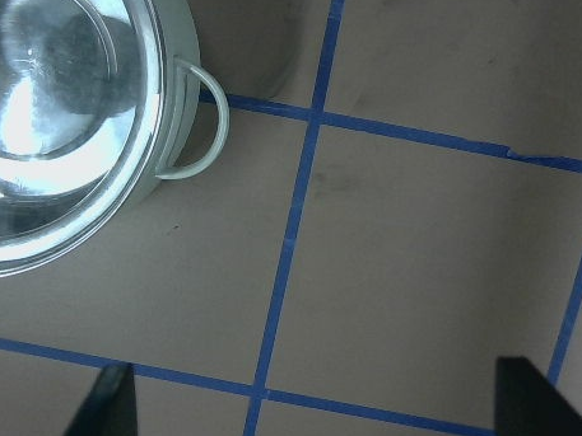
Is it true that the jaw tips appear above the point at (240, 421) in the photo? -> Yes.
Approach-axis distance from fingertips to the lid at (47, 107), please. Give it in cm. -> About 21.8 centimetres.
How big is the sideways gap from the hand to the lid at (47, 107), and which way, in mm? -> About 150 millimetres left.
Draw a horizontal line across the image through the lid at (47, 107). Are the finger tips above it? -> No.
